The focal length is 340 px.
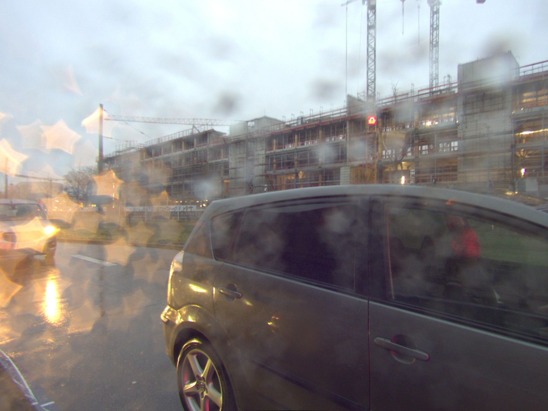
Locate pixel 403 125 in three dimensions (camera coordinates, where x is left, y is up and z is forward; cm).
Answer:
(-375, 225, 967)

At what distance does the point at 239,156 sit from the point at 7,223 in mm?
62344

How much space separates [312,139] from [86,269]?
58.2 meters

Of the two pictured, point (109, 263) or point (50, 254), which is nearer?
point (109, 263)

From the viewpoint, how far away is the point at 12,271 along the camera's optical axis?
963 centimetres

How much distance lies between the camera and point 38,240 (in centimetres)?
1012

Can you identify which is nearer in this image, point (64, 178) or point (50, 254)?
point (50, 254)

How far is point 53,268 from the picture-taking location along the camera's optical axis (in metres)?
9.11

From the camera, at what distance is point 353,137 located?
54094 millimetres

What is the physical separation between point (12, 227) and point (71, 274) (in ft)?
10.6

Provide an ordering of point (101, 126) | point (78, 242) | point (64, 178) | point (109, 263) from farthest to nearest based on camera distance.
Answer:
point (64, 178) > point (101, 126) > point (78, 242) > point (109, 263)

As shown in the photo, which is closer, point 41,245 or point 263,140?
point 41,245

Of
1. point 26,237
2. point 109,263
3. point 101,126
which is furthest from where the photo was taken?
point 101,126

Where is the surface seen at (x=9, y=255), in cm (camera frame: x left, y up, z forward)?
(716, -131, 965)

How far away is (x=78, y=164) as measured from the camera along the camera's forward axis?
3118cm

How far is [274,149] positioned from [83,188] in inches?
1499

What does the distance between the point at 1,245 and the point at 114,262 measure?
9.78 ft

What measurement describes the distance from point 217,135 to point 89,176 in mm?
51106

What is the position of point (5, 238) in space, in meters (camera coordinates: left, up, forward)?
(7.29, -0.87, 9.70)

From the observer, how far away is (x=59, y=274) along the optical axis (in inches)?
315

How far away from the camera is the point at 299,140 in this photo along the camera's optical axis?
6001 centimetres

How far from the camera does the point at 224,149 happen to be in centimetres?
7635

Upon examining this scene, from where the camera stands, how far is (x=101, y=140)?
2800 centimetres
